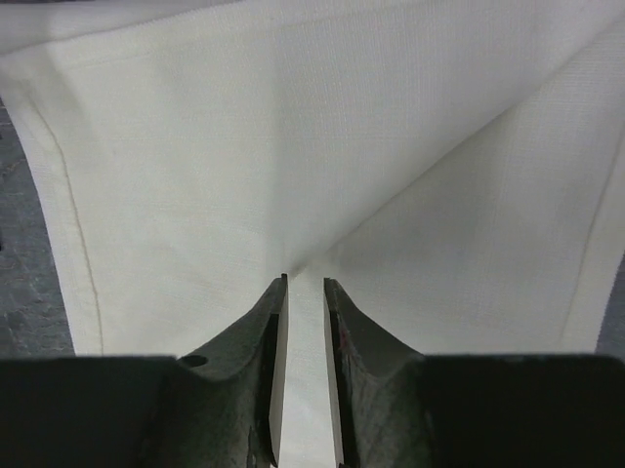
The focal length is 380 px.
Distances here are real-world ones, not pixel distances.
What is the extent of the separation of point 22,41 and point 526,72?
192 mm

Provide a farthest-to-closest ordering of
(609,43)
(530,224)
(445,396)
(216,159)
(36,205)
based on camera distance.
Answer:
(36,205) → (216,159) → (530,224) → (609,43) → (445,396)

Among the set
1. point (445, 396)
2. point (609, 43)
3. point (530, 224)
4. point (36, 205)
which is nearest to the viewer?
point (445, 396)

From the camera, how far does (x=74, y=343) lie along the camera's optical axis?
0.23 metres

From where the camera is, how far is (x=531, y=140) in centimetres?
12.3

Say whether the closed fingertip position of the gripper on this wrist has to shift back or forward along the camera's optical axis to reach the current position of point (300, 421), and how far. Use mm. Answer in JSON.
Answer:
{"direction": "forward", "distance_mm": 46}

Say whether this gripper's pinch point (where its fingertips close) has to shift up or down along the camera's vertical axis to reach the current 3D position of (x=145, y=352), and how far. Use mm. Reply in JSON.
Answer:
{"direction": "down", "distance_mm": 46}

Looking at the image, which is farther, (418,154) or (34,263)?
(34,263)

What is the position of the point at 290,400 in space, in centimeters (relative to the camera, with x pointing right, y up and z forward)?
(-1.0, -8.3, 19.2)

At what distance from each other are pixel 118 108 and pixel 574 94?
0.548ft

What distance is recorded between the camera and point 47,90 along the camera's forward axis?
16.5cm

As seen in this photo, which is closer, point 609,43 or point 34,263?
point 609,43

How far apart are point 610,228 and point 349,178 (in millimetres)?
89

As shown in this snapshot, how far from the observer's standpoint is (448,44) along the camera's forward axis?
117 mm

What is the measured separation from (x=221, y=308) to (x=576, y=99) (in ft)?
0.54

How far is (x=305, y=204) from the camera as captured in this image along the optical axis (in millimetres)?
151

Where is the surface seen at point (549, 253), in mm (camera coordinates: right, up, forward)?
(84, -6, 133)

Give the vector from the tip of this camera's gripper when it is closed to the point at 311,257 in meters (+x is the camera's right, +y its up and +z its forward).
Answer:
(0.002, 0.011, 0.012)

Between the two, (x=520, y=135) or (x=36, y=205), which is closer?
(x=520, y=135)

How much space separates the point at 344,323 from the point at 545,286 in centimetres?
8.5

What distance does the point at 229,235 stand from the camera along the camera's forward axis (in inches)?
6.62

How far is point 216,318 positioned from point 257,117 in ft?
0.33

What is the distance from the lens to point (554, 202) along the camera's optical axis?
128 millimetres

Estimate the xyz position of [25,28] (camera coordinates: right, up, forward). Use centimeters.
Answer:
(-11.6, 8.4, 15.4)

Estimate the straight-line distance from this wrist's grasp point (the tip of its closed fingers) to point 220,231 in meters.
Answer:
0.05

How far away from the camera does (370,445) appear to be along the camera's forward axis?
2.17 inches

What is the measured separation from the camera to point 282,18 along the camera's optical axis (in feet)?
0.41
